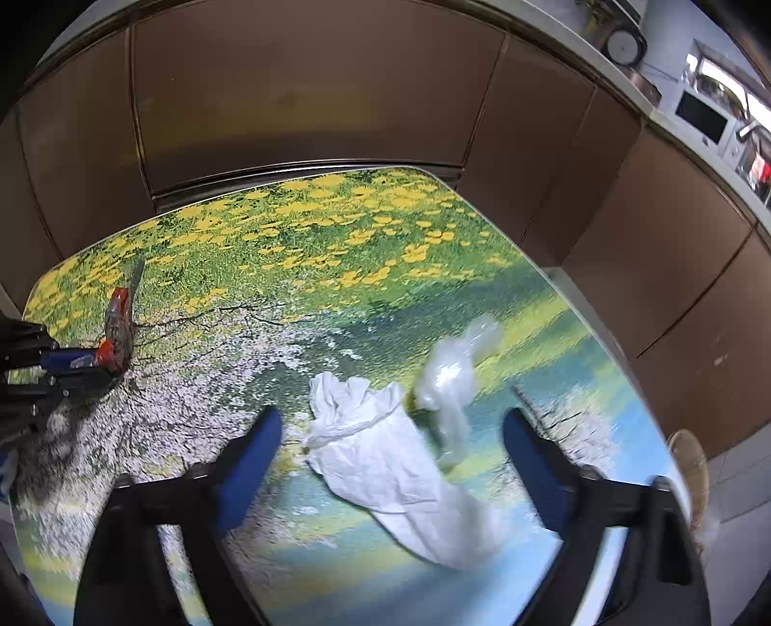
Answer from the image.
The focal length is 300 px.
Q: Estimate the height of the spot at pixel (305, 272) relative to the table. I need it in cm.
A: about 0.0 cm
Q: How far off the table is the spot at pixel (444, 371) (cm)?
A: about 3.1 cm
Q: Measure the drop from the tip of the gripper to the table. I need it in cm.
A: about 4.4 cm
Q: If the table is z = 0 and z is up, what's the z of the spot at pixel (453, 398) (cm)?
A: about 2.6 cm
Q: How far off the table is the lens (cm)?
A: about 16.8 cm
